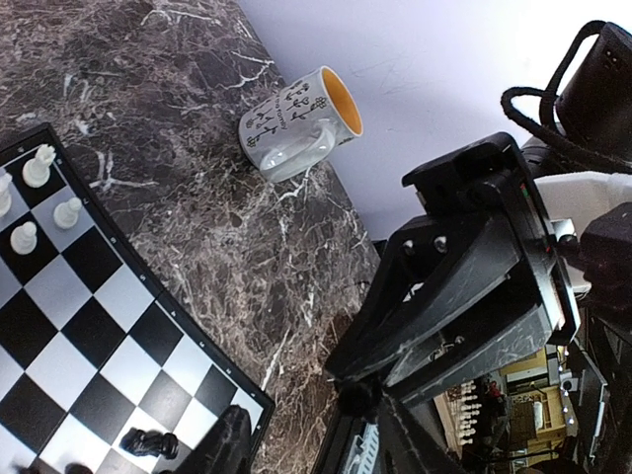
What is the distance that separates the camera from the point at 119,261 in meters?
0.194

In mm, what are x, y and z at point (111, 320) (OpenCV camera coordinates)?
(-118, 49, 177)

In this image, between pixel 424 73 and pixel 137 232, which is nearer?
pixel 137 232

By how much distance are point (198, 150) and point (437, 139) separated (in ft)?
1.440

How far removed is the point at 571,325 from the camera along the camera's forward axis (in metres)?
0.118

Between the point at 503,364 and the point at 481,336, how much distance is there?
17 mm

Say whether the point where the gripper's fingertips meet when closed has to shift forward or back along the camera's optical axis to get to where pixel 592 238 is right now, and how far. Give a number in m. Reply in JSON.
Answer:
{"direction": "back", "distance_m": 0.018}

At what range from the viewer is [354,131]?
14.29 inches

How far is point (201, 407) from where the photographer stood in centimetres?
20.9

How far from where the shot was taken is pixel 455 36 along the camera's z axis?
46.2 centimetres

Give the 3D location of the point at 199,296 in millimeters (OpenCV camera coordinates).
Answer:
(-87, 47, 263)

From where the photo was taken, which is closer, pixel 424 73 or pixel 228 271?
pixel 228 271

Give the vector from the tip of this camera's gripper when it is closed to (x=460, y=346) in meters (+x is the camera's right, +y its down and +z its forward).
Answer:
(0.051, -0.016, 0.014)

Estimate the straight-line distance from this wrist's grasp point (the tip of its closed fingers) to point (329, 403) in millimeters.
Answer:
301

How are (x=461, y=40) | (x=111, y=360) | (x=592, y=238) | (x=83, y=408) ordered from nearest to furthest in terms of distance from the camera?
(x=592, y=238) → (x=83, y=408) → (x=111, y=360) → (x=461, y=40)

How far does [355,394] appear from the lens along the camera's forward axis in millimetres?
100

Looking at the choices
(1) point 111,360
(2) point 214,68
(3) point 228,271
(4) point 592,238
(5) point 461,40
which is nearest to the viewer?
(4) point 592,238

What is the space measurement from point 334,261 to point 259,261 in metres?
0.161

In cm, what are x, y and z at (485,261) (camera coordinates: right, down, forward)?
(5.9, 0.8, 10.2)

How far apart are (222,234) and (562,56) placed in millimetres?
612

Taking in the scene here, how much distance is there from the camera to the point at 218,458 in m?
0.061

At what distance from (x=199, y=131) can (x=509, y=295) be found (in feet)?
1.004

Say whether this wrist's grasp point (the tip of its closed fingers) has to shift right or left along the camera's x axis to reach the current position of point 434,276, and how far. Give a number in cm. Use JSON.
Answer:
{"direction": "right", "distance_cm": 4.0}

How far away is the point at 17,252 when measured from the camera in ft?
0.446

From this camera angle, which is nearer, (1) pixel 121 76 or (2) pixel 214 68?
(1) pixel 121 76

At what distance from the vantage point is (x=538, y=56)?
42.6cm

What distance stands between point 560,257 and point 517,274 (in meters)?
0.026
